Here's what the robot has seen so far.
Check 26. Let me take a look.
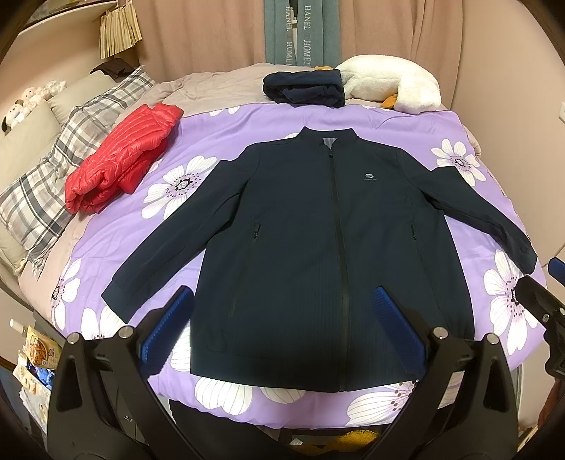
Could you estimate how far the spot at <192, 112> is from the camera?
about 0.772 metres
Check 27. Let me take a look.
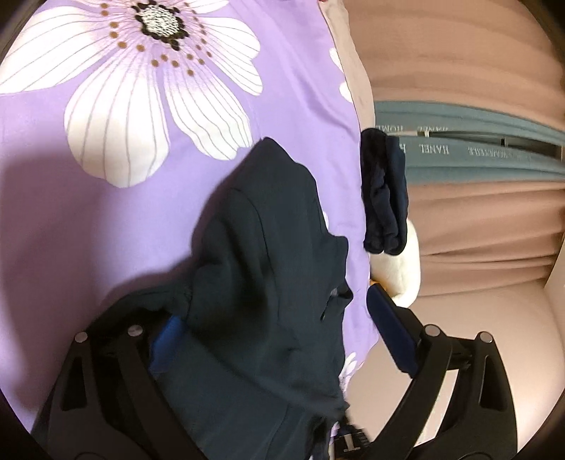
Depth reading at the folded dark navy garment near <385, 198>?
about 0.459 metres
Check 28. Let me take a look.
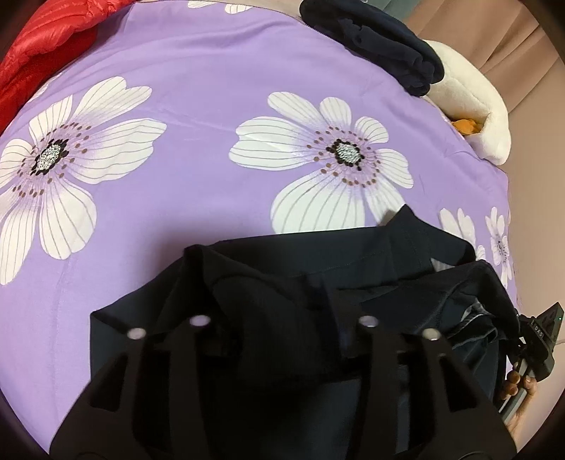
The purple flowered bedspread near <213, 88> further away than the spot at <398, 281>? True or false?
true
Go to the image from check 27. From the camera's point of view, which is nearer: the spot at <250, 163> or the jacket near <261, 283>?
the jacket near <261, 283>
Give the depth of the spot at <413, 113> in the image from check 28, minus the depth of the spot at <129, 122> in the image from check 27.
0.263 metres
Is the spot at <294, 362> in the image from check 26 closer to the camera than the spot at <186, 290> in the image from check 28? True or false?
false
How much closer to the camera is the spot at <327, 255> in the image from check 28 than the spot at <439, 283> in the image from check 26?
0.158 metres
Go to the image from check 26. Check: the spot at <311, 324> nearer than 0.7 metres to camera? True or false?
true
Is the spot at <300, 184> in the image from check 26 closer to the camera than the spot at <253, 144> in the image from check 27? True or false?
false
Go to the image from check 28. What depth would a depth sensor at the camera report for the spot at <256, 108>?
about 0.221 metres
